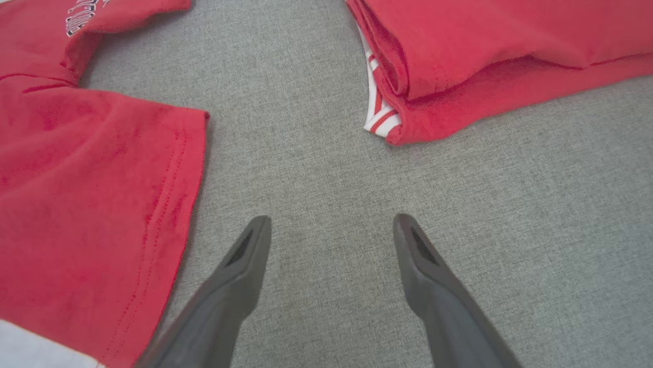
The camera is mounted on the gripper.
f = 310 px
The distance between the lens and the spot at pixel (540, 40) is 5.9 inches.
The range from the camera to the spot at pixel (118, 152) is 6.5 inches.
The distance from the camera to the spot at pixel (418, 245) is 3.7 inches.
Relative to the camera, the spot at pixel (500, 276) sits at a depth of 5.3 inches.
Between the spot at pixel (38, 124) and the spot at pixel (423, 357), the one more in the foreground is the spot at pixel (423, 357).
